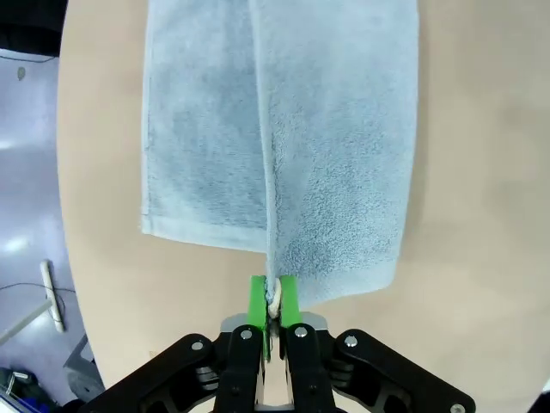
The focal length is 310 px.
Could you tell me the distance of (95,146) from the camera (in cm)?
24.2

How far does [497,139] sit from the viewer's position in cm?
19.3

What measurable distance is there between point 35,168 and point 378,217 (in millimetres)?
1736

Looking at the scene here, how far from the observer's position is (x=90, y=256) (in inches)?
10.84

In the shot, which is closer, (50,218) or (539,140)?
(539,140)

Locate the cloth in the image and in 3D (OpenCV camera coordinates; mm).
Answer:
(284, 138), at (6, -46, 188)

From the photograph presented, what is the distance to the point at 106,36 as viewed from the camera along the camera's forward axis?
21.3 centimetres

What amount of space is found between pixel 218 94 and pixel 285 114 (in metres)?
0.060

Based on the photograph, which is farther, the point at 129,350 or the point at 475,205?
the point at 129,350

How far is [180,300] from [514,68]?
352 mm

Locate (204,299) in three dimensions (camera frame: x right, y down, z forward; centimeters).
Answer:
(-6.1, 7.8, 26.7)

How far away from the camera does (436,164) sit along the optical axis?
207 millimetres

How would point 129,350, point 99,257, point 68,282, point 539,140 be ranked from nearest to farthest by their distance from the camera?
point 539,140, point 99,257, point 129,350, point 68,282

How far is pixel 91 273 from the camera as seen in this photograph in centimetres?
28.2

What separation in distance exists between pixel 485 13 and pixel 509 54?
0.122 feet

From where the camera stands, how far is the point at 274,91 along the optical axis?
7.37 inches

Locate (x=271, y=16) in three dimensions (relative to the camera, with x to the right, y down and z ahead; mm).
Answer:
(-1, -133, 184)

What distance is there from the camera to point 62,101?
0.770 ft
